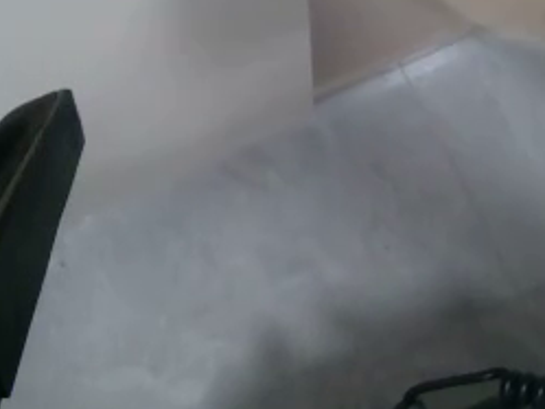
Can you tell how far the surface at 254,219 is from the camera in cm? 73.7 centimetres
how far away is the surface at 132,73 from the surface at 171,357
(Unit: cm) 35.9 centimetres
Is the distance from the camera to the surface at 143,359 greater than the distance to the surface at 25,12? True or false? True
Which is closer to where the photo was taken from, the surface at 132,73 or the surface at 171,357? The surface at 132,73
